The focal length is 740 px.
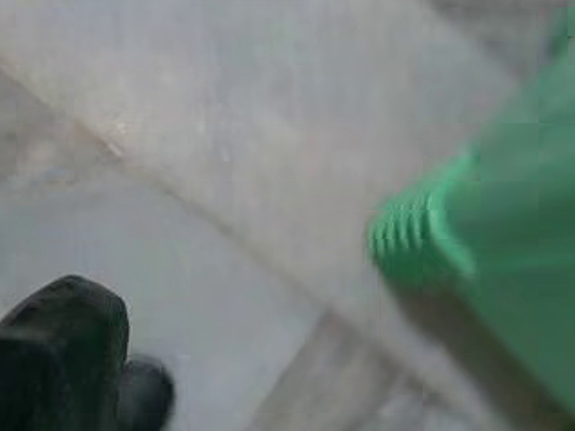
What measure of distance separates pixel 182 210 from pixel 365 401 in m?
0.236

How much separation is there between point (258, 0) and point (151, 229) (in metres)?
0.233

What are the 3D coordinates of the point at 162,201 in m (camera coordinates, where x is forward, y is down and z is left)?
(0.652, -0.011, 0.109)

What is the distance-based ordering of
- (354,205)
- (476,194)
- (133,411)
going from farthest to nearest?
1. (354,205)
2. (133,411)
3. (476,194)

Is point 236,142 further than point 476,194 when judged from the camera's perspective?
Yes

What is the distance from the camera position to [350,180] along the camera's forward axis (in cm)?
68.0

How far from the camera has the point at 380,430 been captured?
2.142 ft

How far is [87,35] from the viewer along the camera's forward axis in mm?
662

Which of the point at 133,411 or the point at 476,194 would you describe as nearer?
the point at 476,194

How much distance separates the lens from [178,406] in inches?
24.76

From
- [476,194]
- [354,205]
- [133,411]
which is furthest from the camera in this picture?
[354,205]

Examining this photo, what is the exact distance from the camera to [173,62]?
67.1 cm

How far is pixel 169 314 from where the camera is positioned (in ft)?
2.095

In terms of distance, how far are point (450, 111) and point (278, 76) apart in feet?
0.550

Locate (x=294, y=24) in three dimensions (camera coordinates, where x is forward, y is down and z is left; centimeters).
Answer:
(69.4, -17.6, -0.7)

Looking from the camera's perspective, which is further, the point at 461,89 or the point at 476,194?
the point at 461,89

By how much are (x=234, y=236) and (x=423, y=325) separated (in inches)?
7.53

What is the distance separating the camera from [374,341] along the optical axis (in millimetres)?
662

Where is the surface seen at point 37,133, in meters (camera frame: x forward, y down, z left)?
(0.643, -0.070, 0.215)

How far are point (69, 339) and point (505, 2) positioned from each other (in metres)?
0.727

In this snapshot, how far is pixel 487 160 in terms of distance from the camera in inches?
19.46

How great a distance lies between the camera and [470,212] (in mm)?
465

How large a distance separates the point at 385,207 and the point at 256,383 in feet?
0.636
